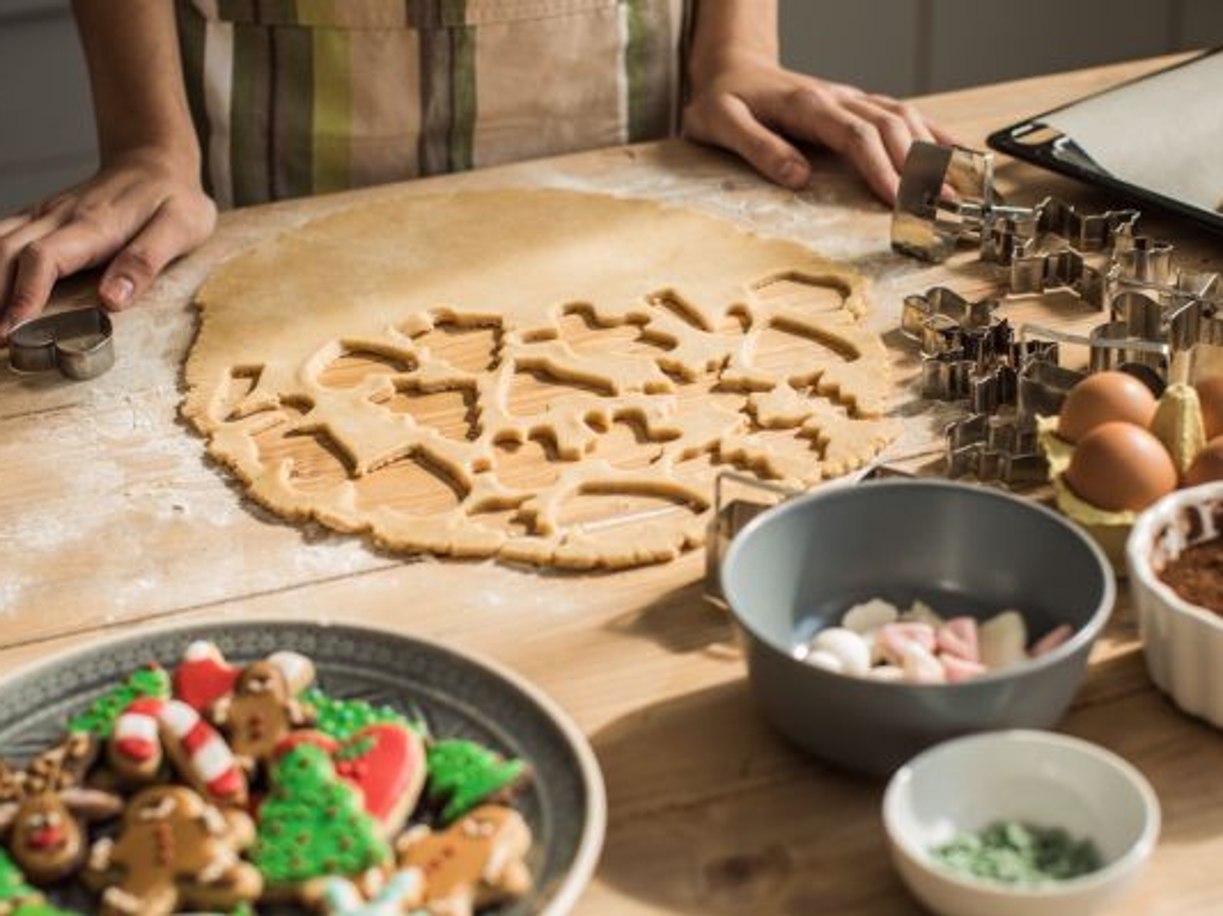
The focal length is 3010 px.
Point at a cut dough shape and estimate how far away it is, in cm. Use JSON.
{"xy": [533, 340], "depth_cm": 155.3}
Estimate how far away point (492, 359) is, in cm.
153.1
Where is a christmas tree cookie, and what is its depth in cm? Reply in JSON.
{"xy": [313, 825], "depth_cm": 110.4}
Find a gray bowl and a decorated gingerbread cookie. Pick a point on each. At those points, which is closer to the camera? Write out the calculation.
Gray bowl: pixel (902, 570), depth ≈ 126.3 cm
Decorated gingerbread cookie: pixel (40, 806), depth ≈ 110.9 cm
Comparison: 110.9 < 126.3
Closer to the camera: decorated gingerbread cookie
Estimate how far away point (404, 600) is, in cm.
131.3
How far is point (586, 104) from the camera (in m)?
1.980
